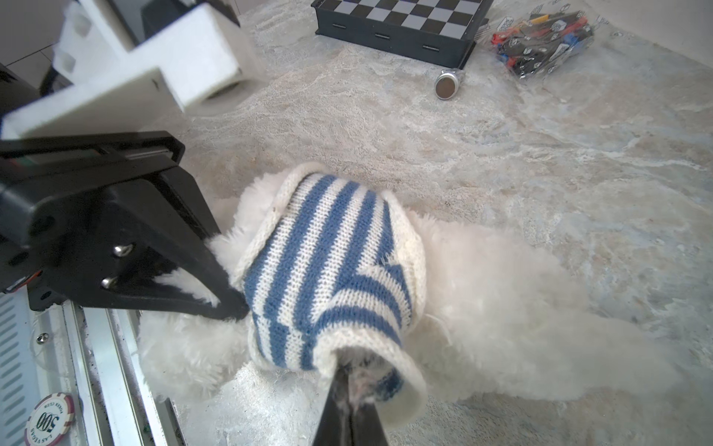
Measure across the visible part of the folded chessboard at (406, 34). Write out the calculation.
True size: about 24.2 cm
Edges: (318, 34), (475, 34)
Size in the image = 475 - 318 = 157 px
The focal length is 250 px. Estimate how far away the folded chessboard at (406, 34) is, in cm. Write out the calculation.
Distance = focal length * true size / size in the image = 250 * 24.2 / 157 = 38.5 cm
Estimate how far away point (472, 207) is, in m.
0.269
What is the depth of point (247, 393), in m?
0.220
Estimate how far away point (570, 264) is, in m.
0.236
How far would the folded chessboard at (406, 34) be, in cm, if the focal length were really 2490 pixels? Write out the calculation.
Distance = focal length * true size / size in the image = 2490 * 24.2 / 157 = 383.8 cm
